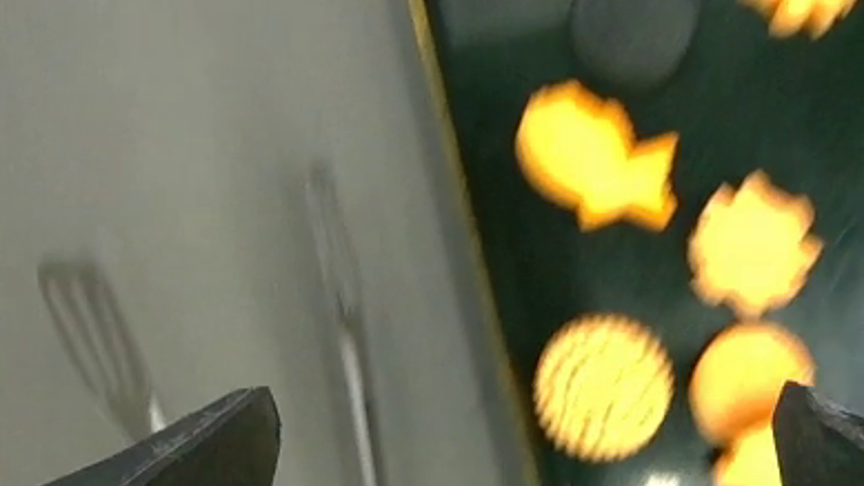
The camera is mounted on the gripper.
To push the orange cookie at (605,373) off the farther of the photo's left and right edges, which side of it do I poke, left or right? right
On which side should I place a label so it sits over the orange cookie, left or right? right
